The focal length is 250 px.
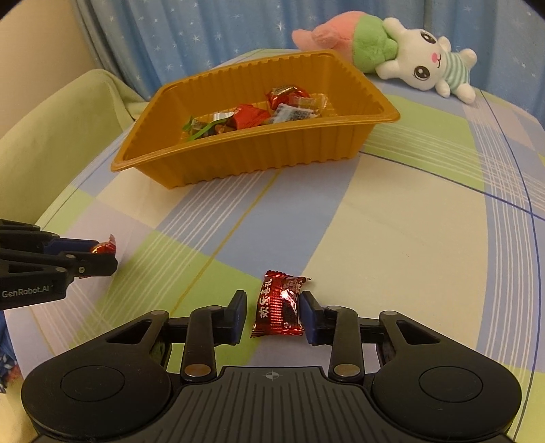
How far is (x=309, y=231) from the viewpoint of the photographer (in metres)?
0.21

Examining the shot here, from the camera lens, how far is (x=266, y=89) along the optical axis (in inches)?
13.13

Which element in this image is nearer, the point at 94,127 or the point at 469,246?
the point at 469,246

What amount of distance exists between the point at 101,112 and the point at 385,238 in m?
1.32

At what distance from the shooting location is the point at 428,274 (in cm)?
16.8

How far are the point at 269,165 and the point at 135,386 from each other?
0.23m

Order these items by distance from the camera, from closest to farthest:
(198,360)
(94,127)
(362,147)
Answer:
(198,360), (362,147), (94,127)

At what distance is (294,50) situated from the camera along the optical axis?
56.1cm

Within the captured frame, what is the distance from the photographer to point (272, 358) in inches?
6.04

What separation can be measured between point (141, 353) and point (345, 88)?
324 mm

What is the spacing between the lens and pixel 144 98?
3.482 ft

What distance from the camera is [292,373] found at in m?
0.06

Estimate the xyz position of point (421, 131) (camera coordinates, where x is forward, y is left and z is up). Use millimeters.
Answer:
(270, -193, 136)

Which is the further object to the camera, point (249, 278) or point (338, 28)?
point (338, 28)

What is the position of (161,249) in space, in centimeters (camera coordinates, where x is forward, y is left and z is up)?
(22.0, 10.1, -1.2)

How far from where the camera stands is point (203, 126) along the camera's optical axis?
0.31 meters

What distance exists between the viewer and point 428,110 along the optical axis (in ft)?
0.99

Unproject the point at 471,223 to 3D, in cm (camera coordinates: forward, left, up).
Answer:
(18.5, -18.6, 1.3)

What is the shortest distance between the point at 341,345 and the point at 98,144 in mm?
1362

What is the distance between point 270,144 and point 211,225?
9.0 cm

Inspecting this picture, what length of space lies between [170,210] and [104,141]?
1147 millimetres

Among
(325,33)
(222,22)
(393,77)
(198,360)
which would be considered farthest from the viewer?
(222,22)

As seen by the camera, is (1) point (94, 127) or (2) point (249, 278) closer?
(2) point (249, 278)
